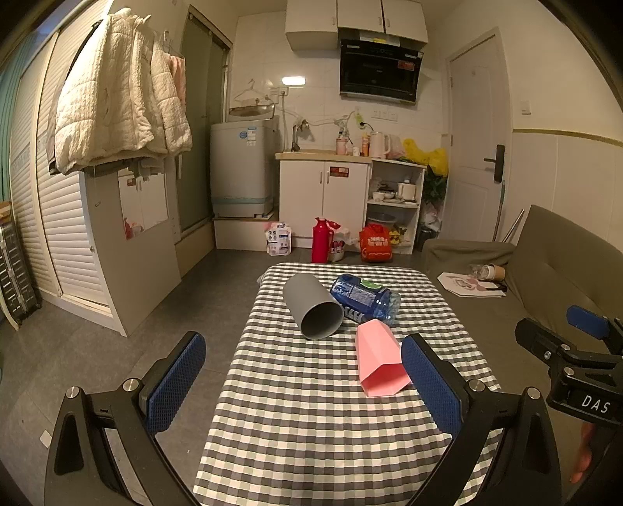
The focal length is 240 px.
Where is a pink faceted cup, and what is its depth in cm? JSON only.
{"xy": [380, 358], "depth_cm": 25.2}
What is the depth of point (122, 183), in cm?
84.4
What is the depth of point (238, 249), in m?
2.007
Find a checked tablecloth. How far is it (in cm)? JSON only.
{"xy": [312, 409], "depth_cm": 24.8}
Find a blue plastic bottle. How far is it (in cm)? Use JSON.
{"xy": [366, 298], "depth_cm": 36.6}
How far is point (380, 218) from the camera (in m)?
1.994
